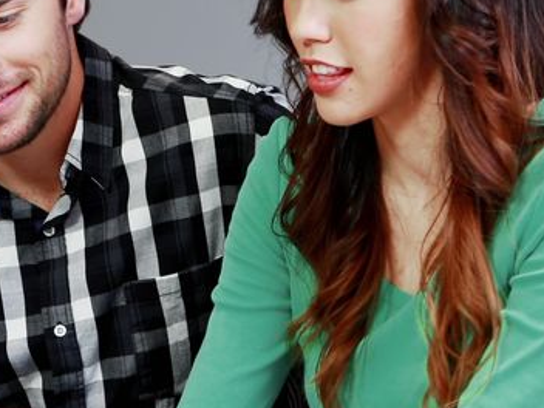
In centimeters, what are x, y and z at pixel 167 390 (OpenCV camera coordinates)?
(-12, 21, 200)

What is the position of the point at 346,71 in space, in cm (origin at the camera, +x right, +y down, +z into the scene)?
(7, -12, 156)

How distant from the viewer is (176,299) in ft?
6.51

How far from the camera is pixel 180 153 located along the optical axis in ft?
6.63

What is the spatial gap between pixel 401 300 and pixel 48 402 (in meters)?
0.53

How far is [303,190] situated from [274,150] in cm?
10

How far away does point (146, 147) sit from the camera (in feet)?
6.61

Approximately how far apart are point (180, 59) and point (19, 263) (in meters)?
1.21

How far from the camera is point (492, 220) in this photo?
5.24 feet

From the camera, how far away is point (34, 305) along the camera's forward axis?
6.52 feet

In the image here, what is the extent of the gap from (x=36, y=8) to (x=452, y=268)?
585mm

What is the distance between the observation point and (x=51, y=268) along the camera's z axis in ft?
6.49

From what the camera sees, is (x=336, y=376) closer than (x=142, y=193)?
Yes

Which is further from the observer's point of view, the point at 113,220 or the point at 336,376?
the point at 113,220

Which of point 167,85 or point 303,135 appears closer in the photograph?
point 303,135

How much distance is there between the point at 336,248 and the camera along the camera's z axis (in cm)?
168

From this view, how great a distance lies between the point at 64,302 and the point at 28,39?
0.30m

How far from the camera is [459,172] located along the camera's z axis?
1.58 metres

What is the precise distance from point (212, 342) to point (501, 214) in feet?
1.11

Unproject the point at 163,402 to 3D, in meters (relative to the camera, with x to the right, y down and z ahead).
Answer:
(-0.12, 0.23, 2.00)

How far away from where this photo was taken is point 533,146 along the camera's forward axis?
62.7 inches
